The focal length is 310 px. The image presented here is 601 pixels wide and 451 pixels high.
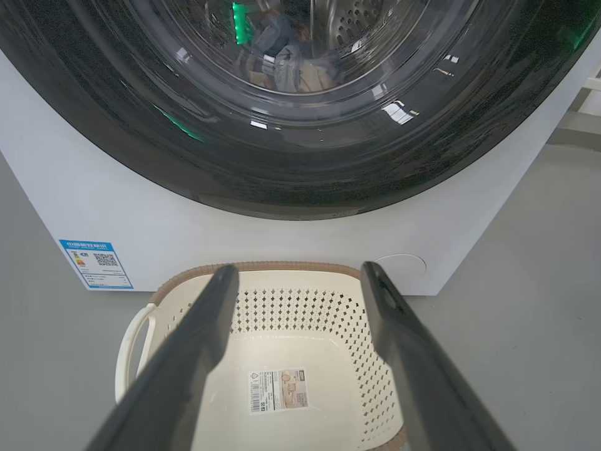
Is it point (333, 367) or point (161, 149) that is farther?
point (333, 367)

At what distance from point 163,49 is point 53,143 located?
145mm

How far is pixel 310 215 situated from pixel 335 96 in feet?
0.409

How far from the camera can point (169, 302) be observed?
35.9 centimetres

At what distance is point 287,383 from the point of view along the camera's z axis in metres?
0.416

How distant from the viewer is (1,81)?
0.810 ft

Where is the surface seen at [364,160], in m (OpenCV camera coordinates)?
(0.063, -0.064, 0.298)

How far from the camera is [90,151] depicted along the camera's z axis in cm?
29.9

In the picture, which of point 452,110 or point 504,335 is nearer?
point 452,110

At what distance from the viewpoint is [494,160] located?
1.101ft

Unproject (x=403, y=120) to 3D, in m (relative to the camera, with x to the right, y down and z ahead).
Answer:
(0.098, -0.100, 0.284)

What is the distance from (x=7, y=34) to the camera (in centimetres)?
20.0

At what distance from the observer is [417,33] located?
0.260m

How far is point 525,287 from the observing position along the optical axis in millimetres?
595

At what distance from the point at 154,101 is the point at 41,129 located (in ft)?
0.400

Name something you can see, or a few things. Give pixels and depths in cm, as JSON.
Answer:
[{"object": "washing machine", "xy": [159, 232], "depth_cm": 38.4}]

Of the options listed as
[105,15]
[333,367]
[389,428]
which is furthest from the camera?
[333,367]

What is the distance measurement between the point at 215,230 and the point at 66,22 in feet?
0.803
